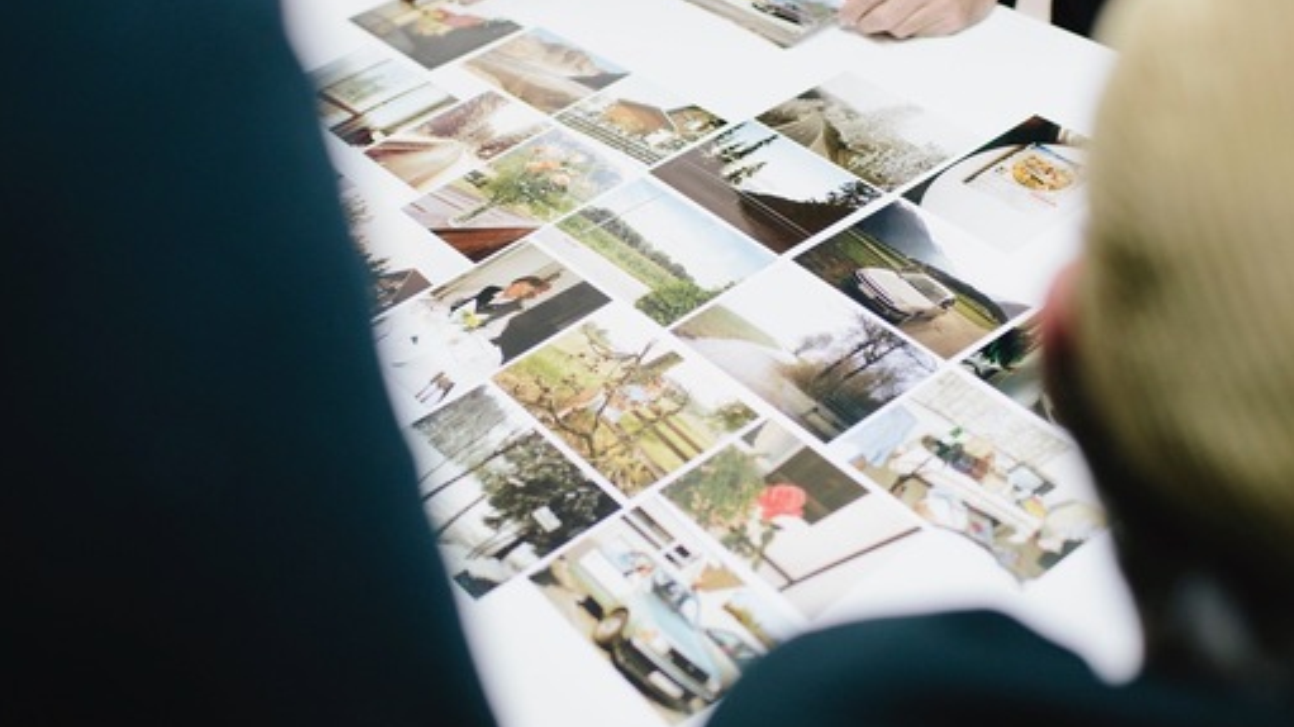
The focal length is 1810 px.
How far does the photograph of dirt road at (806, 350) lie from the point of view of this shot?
Maybe 102.4 cm.

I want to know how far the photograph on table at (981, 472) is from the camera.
It's roughly 94.9 cm from the lens.

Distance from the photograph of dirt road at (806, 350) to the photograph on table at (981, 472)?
That's roughly 12.8 cm.

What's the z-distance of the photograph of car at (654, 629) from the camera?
Close to 88.7 cm.

